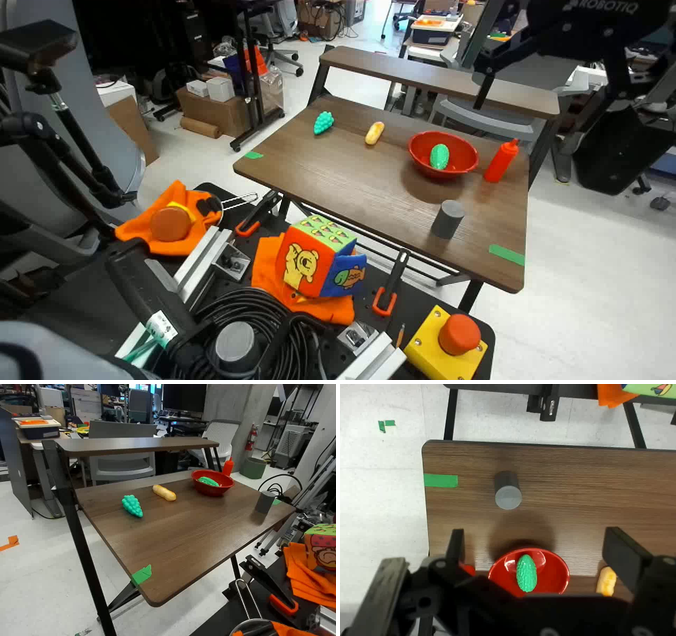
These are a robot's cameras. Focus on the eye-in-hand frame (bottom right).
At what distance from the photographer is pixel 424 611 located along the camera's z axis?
11.3 centimetres

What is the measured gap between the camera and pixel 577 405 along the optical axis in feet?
3.48

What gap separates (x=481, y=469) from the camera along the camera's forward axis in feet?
1.48

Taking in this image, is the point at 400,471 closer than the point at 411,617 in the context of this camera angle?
No

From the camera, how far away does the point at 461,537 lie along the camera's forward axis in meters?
0.14

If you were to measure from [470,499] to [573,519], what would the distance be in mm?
210

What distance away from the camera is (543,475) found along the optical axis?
468 mm

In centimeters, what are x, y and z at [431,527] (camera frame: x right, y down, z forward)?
(-15.5, 3.5, 50.7)

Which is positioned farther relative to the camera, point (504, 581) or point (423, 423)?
point (423, 423)

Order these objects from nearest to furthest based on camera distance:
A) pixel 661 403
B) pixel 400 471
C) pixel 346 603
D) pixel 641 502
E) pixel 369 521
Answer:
pixel 661 403 → pixel 641 502 → pixel 400 471 → pixel 369 521 → pixel 346 603

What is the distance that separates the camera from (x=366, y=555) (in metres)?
1.40

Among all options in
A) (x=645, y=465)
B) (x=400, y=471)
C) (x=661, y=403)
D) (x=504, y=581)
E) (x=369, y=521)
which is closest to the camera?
(x=661, y=403)

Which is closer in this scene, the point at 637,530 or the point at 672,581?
the point at 672,581

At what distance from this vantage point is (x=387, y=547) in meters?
1.37

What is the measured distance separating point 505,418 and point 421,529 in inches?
27.57

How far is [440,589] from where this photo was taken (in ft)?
0.35

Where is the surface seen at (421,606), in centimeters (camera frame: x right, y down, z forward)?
(-3.9, 4.3, 11.2)

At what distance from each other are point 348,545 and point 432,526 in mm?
1125

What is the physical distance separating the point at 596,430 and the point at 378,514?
110.2cm

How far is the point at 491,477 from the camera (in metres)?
0.46

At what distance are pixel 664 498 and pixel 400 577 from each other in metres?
0.53

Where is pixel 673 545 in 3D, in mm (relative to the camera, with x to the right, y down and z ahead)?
(349, 75, 569)

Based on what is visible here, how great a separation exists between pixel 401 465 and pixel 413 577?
3.765 feet
